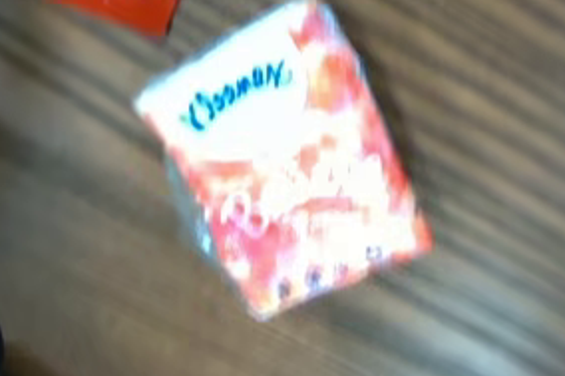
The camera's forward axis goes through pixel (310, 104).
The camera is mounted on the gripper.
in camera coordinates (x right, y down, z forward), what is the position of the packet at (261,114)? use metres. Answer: -0.012, 0.002, 0.159
